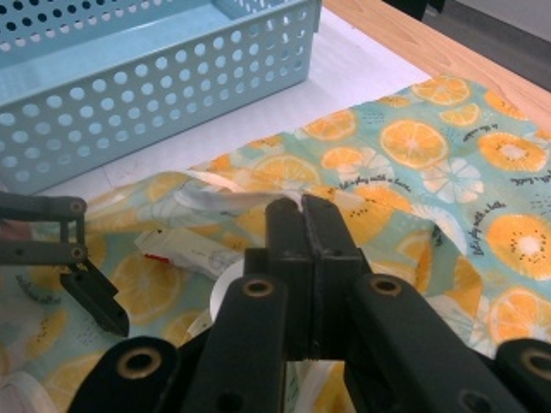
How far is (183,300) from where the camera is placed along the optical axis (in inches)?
8.82

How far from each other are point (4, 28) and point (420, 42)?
43.5 cm

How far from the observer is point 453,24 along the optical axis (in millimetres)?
1623

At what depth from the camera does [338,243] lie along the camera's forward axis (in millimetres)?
88

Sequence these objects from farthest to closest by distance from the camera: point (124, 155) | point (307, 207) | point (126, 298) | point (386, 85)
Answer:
point (386, 85)
point (124, 155)
point (126, 298)
point (307, 207)

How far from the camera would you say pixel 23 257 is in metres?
0.16

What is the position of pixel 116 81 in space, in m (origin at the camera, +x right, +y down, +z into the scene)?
(-0.107, -0.084, 0.246)

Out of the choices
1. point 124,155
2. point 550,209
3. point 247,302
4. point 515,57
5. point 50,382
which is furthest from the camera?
point 515,57

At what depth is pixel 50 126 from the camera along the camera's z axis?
0.24m

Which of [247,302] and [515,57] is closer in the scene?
[247,302]

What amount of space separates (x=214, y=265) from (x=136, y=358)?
6.67 inches

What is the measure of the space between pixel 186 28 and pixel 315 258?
407 mm

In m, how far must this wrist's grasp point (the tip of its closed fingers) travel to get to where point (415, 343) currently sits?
0.06

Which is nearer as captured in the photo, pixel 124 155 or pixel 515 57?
pixel 124 155

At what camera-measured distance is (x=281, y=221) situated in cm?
10.6

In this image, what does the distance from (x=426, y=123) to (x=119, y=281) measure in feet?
0.85

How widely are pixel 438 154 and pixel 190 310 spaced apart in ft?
0.70

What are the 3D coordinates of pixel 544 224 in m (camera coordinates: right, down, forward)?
(0.174, 0.012, 0.246)

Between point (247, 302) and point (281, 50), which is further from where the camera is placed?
point (281, 50)

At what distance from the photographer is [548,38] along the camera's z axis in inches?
54.61

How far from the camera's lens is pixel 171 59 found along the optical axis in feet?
0.84

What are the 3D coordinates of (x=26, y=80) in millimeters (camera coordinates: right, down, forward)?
(-247, -126, 361)

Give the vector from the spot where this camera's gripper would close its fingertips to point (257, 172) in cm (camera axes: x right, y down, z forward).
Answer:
(-1.9, -3.3, 16.5)

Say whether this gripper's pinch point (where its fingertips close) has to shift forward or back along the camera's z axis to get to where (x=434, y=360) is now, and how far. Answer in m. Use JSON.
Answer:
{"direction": "back", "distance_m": 0.058}

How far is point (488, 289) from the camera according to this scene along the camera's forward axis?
0.22 meters

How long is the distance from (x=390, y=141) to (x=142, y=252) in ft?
0.66

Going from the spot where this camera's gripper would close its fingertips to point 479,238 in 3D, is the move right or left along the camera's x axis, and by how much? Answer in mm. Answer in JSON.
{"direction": "right", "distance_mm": 127}
